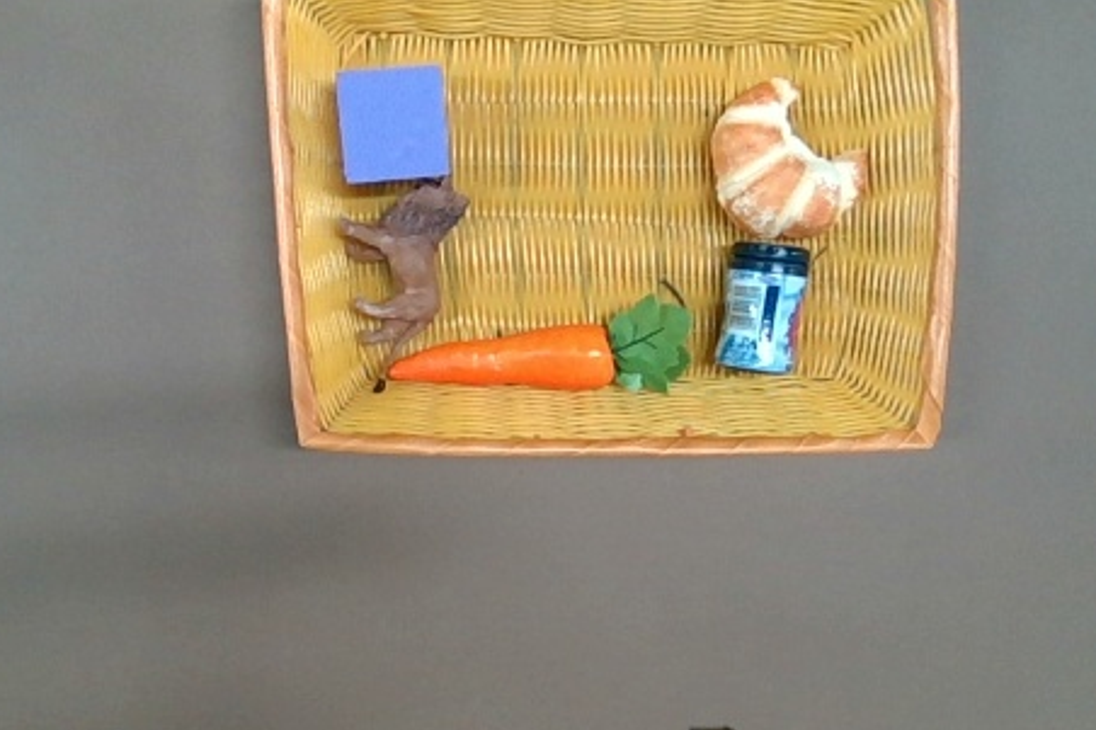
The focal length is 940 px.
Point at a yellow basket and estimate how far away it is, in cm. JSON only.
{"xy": [609, 428], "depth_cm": 57.8}
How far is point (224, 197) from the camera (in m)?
0.598
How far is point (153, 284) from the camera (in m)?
0.606
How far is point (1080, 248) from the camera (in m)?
0.613
